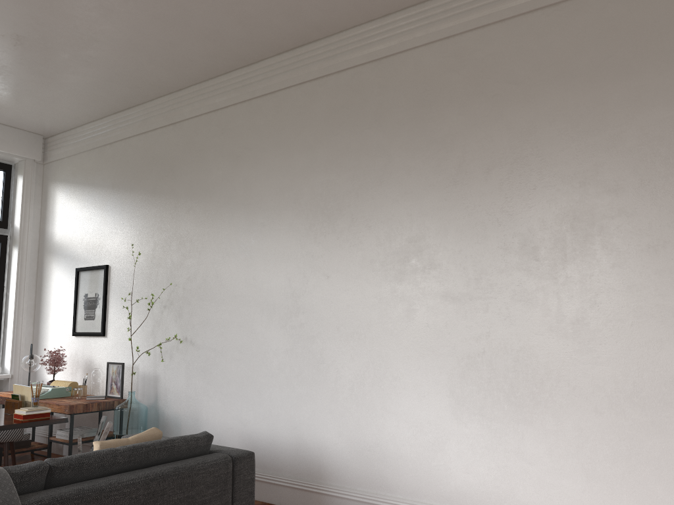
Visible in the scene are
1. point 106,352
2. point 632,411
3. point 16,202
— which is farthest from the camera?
point 16,202

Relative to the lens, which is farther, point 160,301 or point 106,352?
point 106,352

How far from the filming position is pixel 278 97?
5381 millimetres

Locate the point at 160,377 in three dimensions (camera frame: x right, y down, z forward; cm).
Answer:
(-181, 115, 597)

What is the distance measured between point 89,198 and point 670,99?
6145 mm

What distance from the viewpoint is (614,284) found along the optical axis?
140 inches

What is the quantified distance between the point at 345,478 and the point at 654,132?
326 cm

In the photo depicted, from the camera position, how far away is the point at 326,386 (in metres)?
4.75

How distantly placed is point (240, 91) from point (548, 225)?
326 centimetres

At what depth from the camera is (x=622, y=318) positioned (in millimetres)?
3522

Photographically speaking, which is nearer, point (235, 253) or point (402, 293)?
point (402, 293)

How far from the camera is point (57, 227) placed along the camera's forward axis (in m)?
7.43

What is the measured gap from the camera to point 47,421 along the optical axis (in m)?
4.54

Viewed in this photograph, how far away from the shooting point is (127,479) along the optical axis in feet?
10.4

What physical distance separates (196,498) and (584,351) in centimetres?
254

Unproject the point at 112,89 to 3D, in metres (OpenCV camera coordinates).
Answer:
(-2.38, -1.87, 6.20)

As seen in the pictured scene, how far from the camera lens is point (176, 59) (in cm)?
551

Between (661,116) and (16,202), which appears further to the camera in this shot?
(16,202)

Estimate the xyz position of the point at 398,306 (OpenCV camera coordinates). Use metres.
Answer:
(0.47, 0.32, 4.43)

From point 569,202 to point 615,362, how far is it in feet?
3.40

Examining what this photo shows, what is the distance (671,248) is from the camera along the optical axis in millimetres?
3408

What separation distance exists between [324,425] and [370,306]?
1052 millimetres

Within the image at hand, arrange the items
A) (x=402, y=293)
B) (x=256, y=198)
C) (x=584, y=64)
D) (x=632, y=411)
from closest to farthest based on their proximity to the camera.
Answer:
(x=632, y=411)
(x=584, y=64)
(x=402, y=293)
(x=256, y=198)
